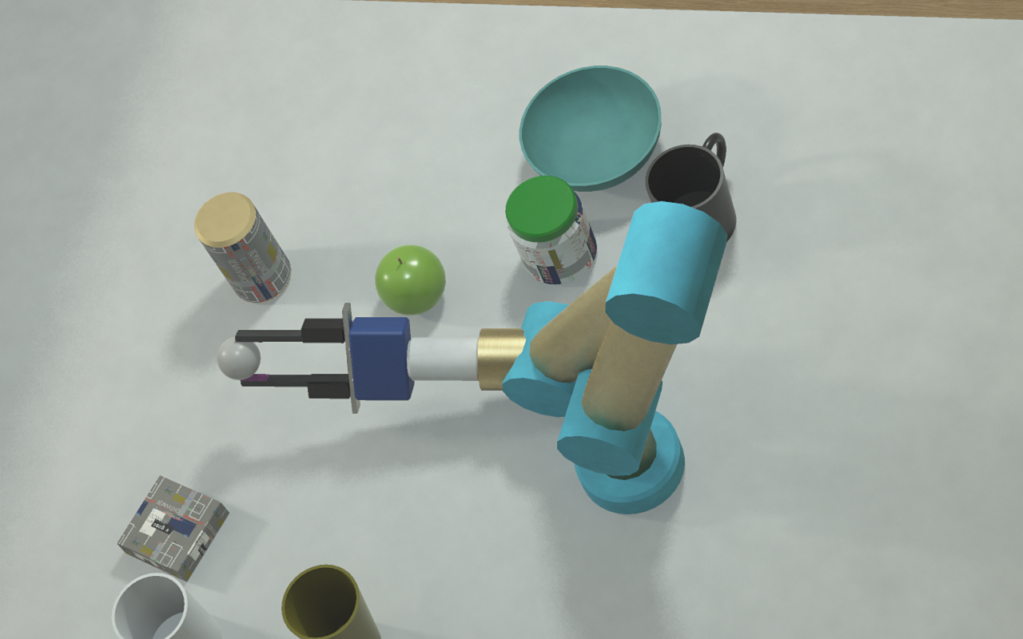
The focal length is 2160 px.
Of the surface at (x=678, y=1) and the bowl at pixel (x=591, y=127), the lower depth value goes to the bowl at pixel (x=591, y=127).
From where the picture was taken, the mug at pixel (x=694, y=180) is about 2.2 m away.
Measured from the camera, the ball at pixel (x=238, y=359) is 2.1 m away.
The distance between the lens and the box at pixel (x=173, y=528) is 2.1 m.
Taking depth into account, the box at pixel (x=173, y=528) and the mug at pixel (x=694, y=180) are 0.6 m apart.
